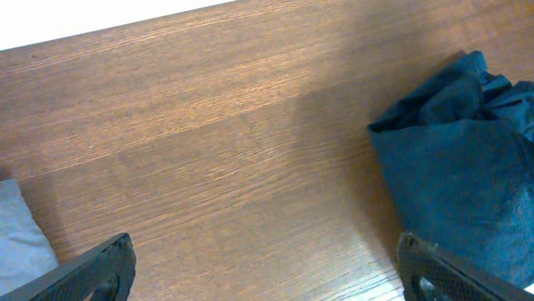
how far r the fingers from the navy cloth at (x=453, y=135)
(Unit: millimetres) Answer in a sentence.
The separation between the fingertips and the navy cloth at (x=453, y=135) measures 275 millimetres.
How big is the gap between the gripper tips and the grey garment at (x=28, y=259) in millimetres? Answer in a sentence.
Right now, the grey garment at (x=28, y=259) is 280 millimetres from the gripper tips.
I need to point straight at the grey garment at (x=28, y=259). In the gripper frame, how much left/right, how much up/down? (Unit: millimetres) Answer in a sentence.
The alignment correction needed for the grey garment at (x=28, y=259) in the gripper's own frame is 223 millimetres to the left and 129 millimetres down.
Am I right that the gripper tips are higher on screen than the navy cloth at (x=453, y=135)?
No.
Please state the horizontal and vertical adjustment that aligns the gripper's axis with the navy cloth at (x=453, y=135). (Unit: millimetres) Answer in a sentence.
To center the navy cloth at (x=453, y=135) on the tool axis, the gripper moves 195 millimetres to the right and 36 millimetres down.
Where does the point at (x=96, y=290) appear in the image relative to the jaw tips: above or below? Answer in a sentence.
In the image, the point at (x=96, y=290) is below the jaw tips.
